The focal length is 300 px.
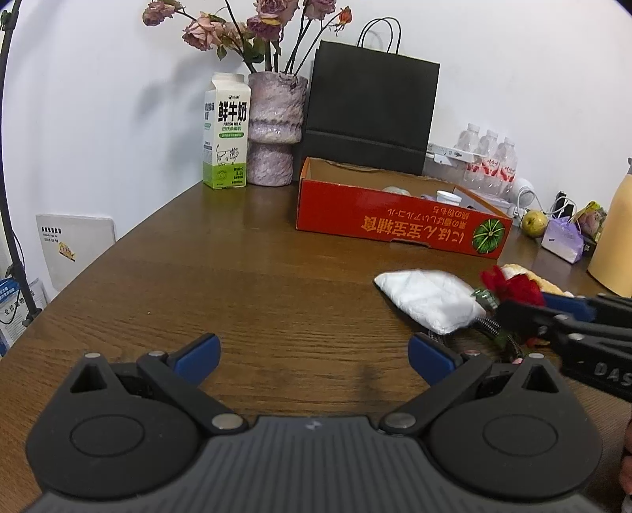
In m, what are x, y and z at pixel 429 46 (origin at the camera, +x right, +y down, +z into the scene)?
(0.280, -0.531, 0.536)

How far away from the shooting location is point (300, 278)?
0.953 ft

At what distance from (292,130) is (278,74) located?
12.1cm

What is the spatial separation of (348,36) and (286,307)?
0.65m

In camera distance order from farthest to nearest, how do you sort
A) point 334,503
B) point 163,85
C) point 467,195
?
point 163,85, point 467,195, point 334,503

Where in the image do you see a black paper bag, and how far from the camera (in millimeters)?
(369, 115), 530 millimeters

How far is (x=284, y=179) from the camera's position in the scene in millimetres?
607

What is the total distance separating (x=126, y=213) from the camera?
0.74 meters

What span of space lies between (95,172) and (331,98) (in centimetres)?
70.8

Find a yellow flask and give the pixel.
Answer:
(614, 237)

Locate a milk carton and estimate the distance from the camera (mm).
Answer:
(226, 132), 501 mm

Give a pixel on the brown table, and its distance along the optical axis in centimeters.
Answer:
(237, 284), 26.6 centimeters

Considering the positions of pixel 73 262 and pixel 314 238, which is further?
pixel 73 262

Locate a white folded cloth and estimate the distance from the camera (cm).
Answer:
(429,296), 24.4 cm

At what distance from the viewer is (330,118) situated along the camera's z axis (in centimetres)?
53.7

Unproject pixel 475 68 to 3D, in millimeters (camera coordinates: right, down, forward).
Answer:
(414, -499, 550)

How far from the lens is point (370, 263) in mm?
336

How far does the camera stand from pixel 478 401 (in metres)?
0.06

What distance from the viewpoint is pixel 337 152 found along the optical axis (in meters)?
0.56

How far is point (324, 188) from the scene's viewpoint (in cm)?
36.4

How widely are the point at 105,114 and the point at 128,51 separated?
193 millimetres

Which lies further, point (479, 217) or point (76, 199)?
point (76, 199)
